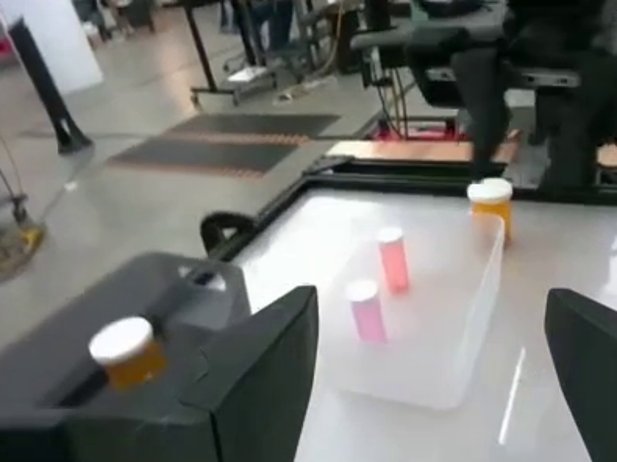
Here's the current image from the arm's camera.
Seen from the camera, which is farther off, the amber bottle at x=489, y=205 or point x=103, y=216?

point x=103, y=216

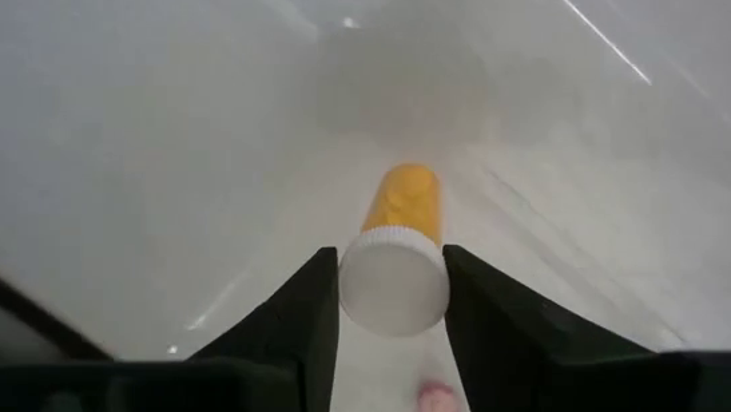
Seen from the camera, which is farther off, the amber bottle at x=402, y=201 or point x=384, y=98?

point x=384, y=98

